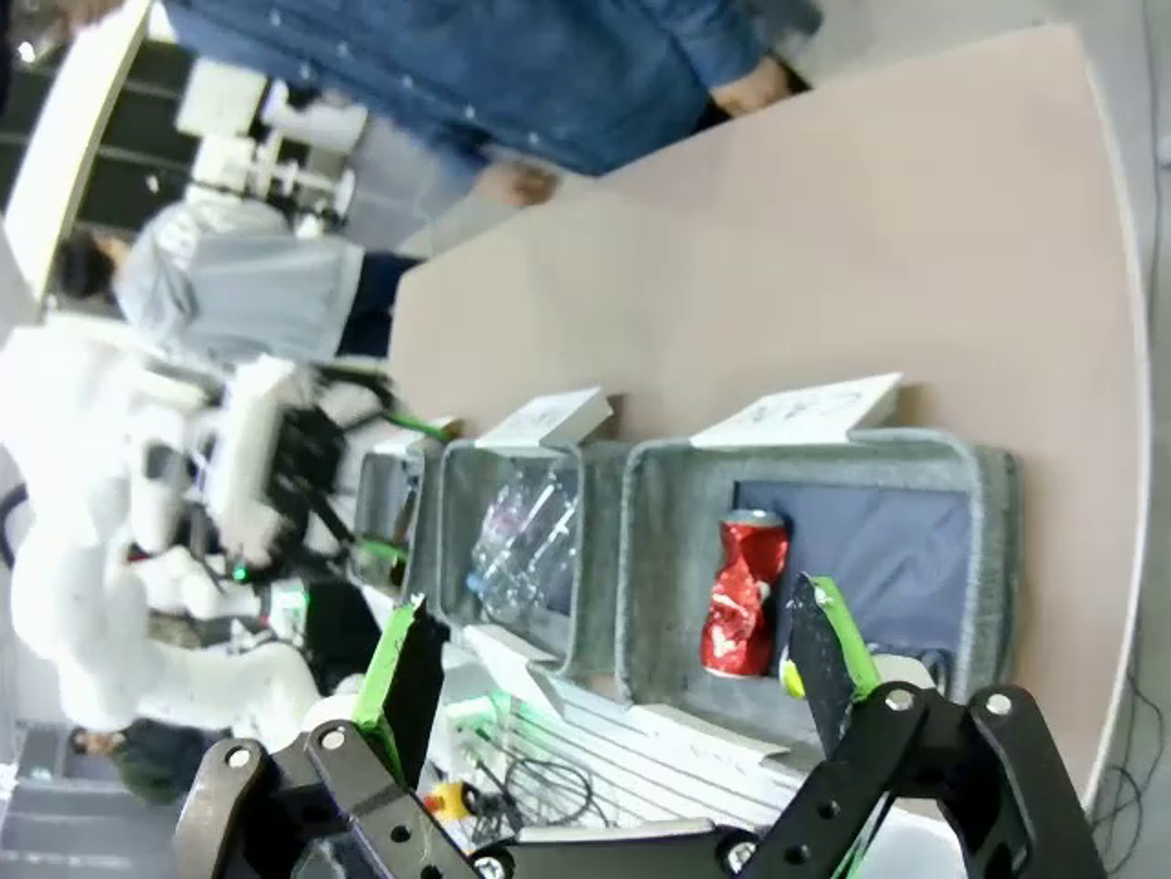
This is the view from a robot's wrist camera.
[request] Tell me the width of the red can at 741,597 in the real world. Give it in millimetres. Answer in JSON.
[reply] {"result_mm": 51}
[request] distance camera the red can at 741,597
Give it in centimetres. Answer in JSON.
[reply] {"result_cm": 49.9}
